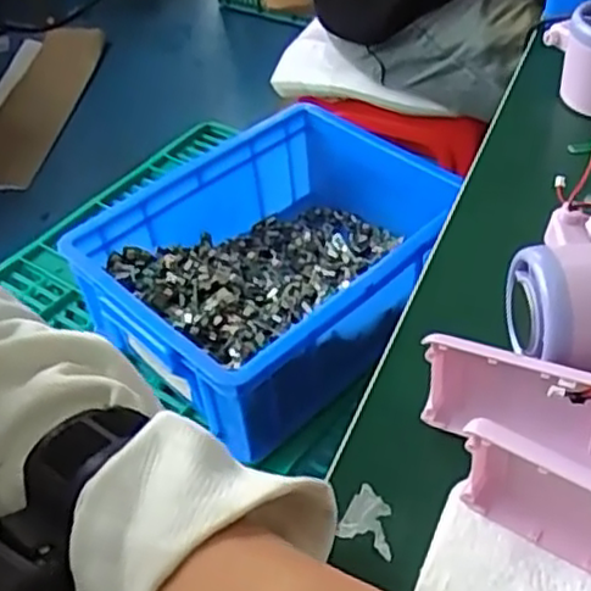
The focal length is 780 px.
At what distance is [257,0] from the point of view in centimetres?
200.5

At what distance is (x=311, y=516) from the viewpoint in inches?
10.67

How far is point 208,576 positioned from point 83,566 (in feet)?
0.18

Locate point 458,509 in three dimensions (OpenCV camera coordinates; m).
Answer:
(0.060, 0.079, 0.284)

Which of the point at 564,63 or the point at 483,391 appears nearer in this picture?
the point at 483,391

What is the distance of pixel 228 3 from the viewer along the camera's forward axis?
2089mm

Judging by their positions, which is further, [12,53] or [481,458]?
[12,53]

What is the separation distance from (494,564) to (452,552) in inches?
0.58

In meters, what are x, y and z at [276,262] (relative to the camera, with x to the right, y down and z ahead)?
(-0.020, -0.035, 0.827)

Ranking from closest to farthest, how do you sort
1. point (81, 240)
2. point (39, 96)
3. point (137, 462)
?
point (137, 462), point (81, 240), point (39, 96)

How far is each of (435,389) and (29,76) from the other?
183.9 cm

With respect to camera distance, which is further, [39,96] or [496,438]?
[39,96]

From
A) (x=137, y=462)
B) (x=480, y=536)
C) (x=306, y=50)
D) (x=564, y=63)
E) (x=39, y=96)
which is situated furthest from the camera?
(x=39, y=96)

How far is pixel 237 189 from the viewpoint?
0.86 metres

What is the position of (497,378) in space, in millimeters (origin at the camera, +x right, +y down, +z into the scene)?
(76, 31, 290)

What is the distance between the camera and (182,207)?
821 millimetres

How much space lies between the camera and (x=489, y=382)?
0.965 ft

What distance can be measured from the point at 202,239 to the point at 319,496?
1.946ft

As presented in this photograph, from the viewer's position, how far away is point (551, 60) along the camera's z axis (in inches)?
19.69

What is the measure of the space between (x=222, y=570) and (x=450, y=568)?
91 millimetres

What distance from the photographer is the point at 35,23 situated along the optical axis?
204.8cm

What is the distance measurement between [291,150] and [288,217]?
7.8 cm

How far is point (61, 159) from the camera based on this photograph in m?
1.74
